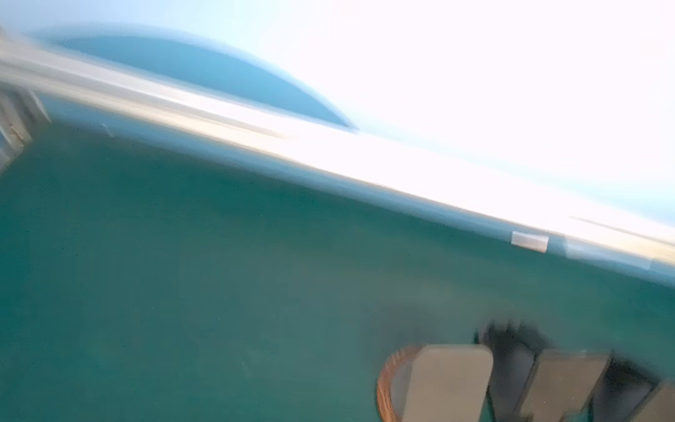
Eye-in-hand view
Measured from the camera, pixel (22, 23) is 0.457 m away.
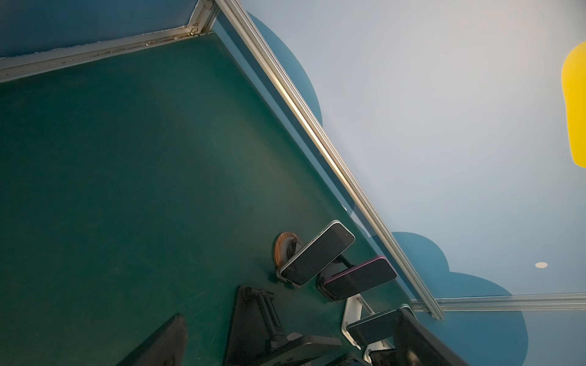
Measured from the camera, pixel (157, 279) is 0.252 m away.
